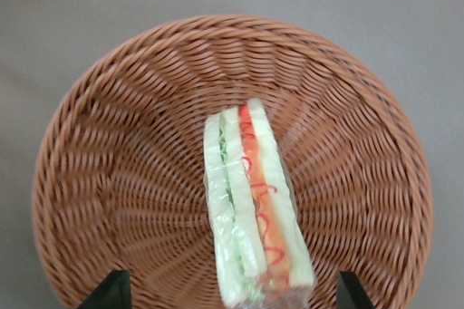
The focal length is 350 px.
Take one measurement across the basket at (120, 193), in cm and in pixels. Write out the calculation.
Physical size ~ 28.6 cm
Edge pixels: (32, 197), (429, 194)
Apparent size = sqrt((429 - 32)**2 + (197 - 194)**2) = 397 px
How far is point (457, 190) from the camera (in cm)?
29.7
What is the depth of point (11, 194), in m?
0.315
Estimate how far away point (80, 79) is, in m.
0.239
